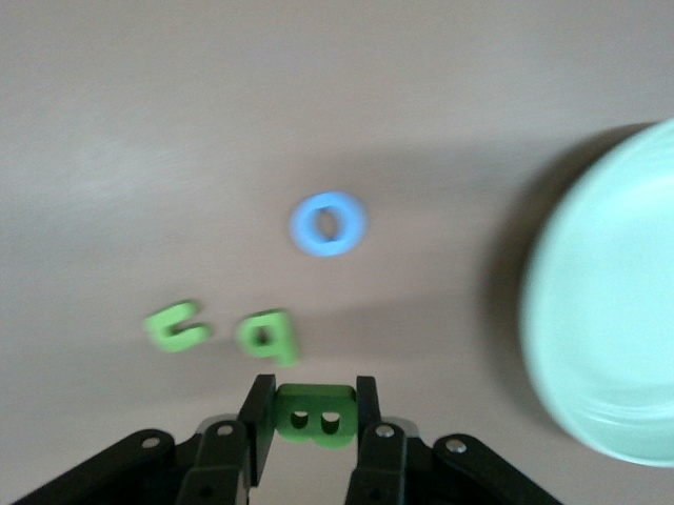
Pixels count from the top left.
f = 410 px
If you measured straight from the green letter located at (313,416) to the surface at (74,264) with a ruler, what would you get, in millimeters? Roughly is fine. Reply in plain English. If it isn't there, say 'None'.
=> Best guess: 152mm.
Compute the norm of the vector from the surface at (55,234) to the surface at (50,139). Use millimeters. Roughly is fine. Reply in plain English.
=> About 47mm apart.
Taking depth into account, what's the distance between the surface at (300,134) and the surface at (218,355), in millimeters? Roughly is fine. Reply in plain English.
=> It's about 127mm.
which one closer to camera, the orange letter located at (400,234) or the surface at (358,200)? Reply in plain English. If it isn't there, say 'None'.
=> None
